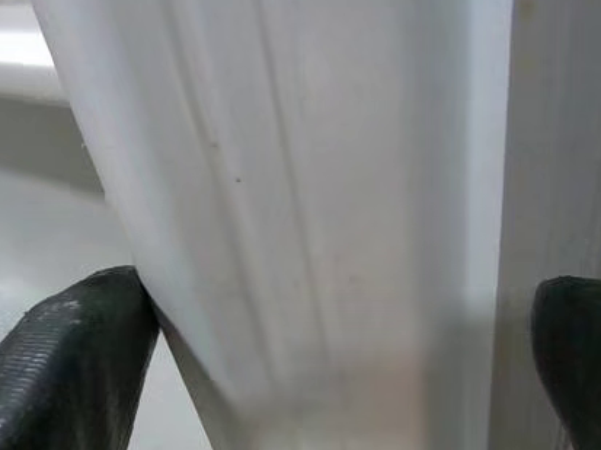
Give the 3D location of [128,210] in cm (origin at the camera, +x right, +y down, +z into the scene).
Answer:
(-2.5, -0.2, 8.8)

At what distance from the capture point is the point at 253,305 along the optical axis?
9.4 centimetres

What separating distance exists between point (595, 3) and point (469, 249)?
4.1 centimetres

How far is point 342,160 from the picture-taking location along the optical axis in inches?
3.31

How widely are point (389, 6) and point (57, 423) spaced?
0.062 metres

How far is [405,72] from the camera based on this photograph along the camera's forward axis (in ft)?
0.260

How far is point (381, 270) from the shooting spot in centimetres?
9.3

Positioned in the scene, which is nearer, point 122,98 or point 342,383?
point 122,98

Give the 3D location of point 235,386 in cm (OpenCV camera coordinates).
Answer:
(-1.2, 2.9, 10.4)

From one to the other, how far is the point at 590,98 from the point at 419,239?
0.036m

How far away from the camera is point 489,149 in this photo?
3.49 inches

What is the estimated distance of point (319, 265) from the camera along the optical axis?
92mm

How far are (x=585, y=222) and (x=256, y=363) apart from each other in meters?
0.065

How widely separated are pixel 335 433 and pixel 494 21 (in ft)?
0.253

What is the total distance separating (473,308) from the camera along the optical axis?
0.100 m

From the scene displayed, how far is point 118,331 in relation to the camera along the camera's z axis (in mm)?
84

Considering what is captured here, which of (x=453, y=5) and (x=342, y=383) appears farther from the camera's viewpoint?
(x=342, y=383)

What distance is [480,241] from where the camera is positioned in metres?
0.095

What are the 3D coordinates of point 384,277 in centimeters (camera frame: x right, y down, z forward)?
(1.3, 0.8, 9.4)

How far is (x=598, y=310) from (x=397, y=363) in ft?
0.113

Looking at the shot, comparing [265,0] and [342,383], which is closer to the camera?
[265,0]
